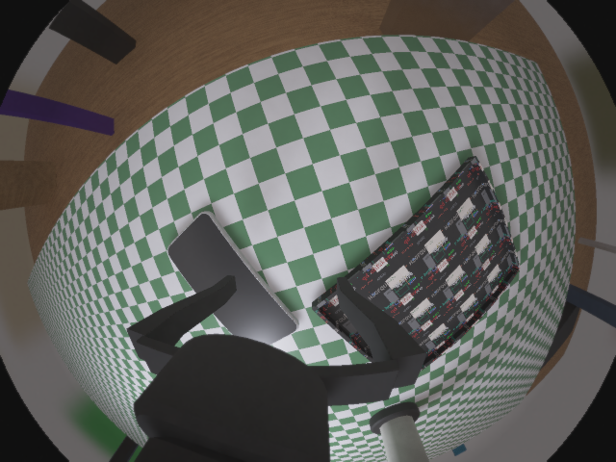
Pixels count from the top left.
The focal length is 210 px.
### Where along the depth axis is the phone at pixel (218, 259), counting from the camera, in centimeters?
The phone at pixel (218, 259) sits about 18.7 cm away.

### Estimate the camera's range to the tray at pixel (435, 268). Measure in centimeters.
18.9 cm from the camera.

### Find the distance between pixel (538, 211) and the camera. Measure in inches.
Looks like 7.0 in.

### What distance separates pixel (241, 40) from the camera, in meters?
0.770 m.

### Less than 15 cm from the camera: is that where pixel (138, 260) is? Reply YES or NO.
NO.

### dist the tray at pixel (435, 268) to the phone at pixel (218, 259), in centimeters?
They're about 22.3 cm apart.

